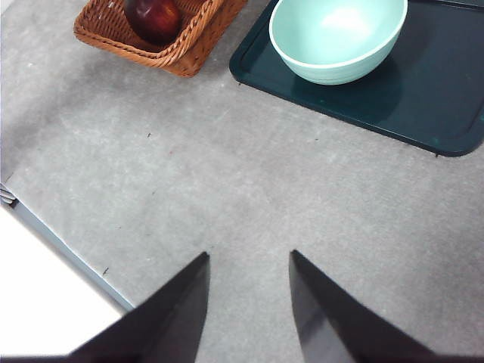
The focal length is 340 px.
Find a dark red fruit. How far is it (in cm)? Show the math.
Pixel: (155, 17)
Opposite edges: (128, 23), (181, 23)
Size in pixels = 181 - 128 = 53 px
Physical size ≈ 6.3 cm
Distance = focal length × physical size / size in pixels = 340 × 6.3 / 53 = 40.4 cm
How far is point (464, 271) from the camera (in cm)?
25.0
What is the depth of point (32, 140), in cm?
47.0
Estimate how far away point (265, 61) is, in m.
0.387
